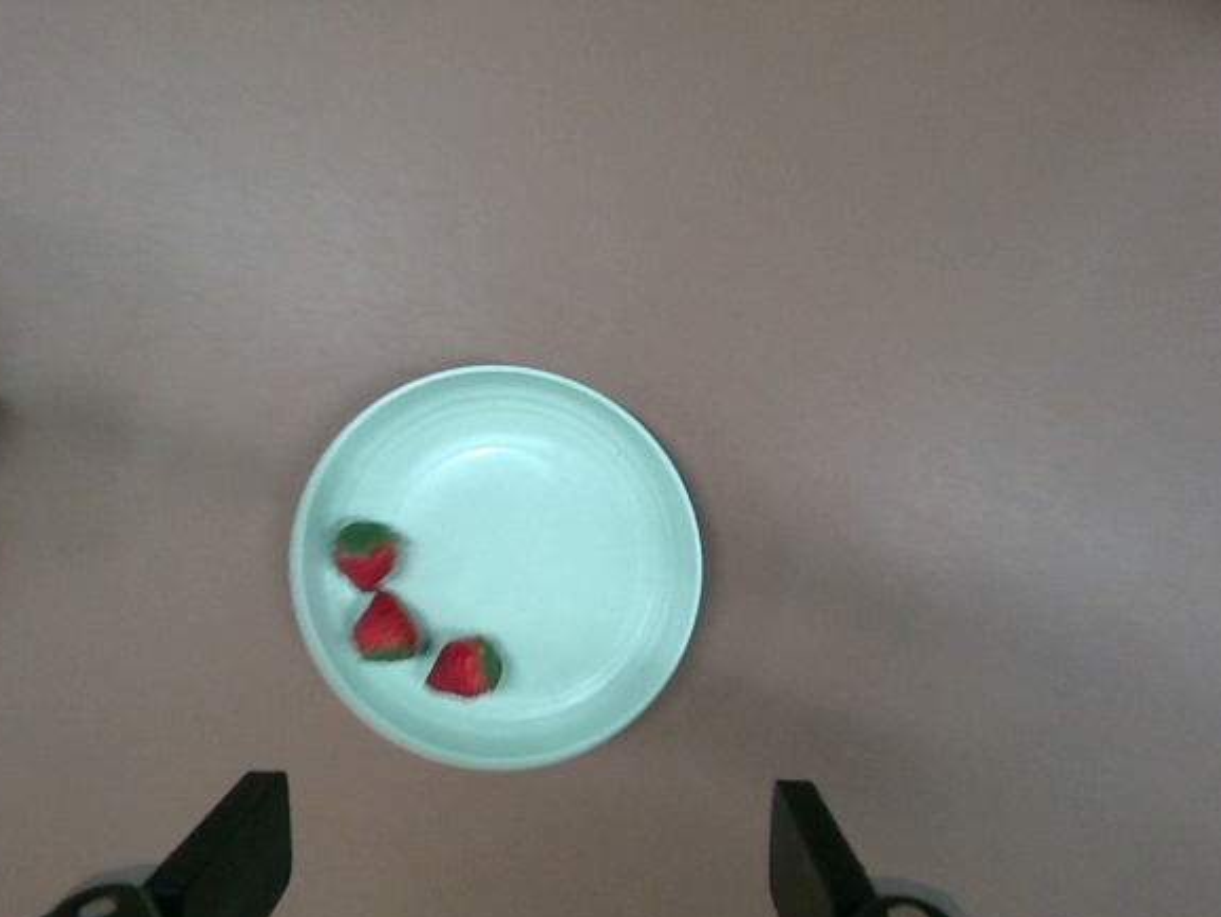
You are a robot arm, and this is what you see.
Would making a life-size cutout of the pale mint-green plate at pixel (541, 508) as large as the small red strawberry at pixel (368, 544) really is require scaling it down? Yes
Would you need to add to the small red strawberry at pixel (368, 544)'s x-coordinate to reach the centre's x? Yes
